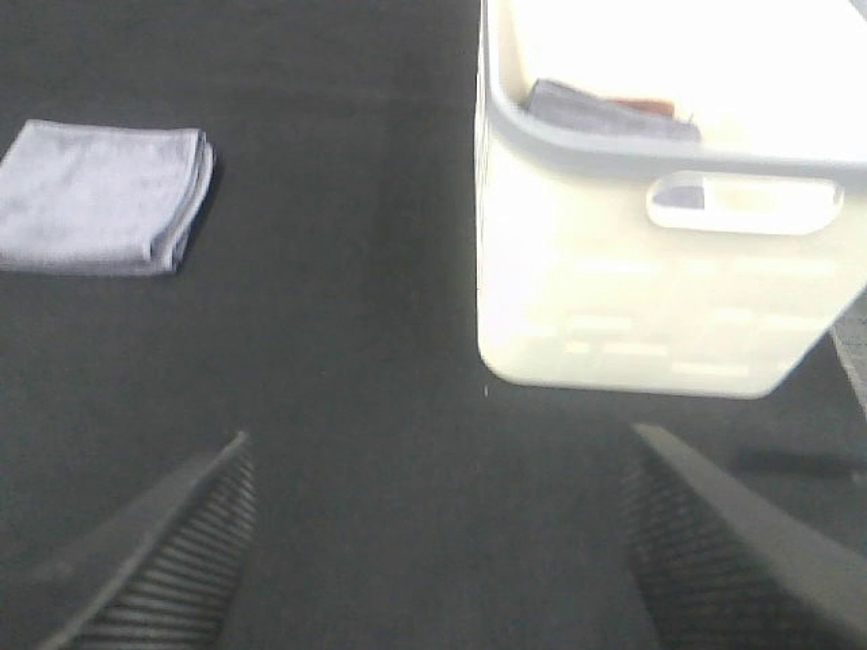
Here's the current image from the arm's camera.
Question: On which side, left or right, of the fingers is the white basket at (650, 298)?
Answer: Right, judging by the image.

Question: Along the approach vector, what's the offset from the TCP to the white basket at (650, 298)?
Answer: Close to 0.263 m.

